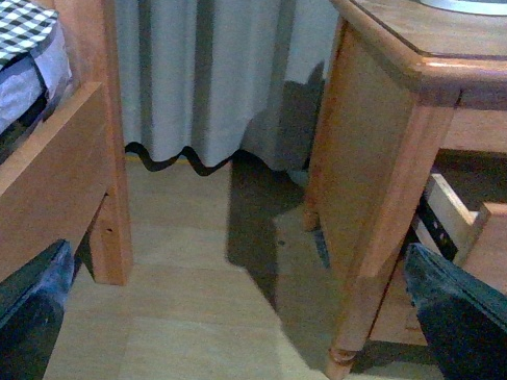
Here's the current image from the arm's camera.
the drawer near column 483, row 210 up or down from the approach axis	down
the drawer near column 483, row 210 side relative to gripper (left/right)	right
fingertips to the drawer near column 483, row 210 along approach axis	20.4 centimeters
